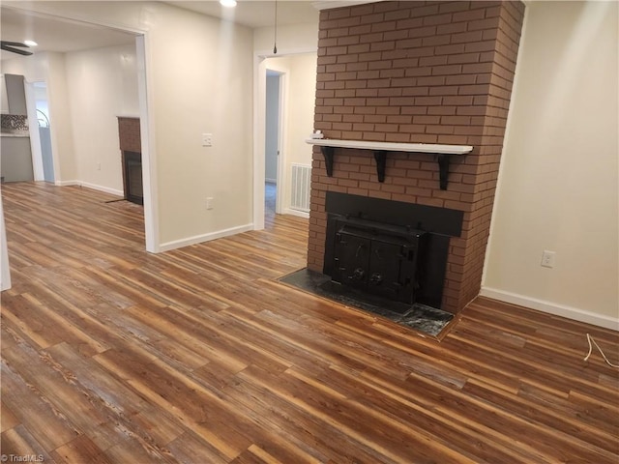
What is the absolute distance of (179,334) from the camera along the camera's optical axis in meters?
2.46

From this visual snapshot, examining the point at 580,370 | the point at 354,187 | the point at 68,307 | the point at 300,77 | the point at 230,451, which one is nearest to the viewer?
the point at 230,451

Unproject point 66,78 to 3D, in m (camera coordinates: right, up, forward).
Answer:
(-4.31, 2.71, 7.00)

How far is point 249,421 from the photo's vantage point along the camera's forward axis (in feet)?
5.81

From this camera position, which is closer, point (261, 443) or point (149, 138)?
point (261, 443)

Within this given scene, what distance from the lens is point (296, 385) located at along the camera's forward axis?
2.04 metres

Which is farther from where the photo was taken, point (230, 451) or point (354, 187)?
point (354, 187)

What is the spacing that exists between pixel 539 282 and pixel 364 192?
150 cm

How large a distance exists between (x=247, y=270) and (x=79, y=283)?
133cm

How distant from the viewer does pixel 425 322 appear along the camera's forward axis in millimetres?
2746

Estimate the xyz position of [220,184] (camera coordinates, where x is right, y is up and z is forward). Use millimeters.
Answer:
(-1001, 536, 4426)

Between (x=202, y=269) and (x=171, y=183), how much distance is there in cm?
99

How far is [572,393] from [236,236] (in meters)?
3.51

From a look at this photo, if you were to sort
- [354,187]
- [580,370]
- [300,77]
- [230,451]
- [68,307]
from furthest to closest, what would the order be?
[300,77] > [354,187] > [68,307] > [580,370] > [230,451]

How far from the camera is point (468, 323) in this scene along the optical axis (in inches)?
110

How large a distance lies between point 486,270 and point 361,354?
1.51 meters

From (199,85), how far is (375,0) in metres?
1.96

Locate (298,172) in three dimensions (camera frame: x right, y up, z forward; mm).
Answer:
(-160, 854, 5680)

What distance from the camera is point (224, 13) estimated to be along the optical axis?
3.76 meters

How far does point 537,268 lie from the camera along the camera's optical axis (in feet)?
9.91

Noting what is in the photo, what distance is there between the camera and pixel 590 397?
2057 millimetres

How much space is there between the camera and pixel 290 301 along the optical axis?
3.00 m

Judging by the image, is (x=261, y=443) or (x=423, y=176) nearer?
(x=261, y=443)
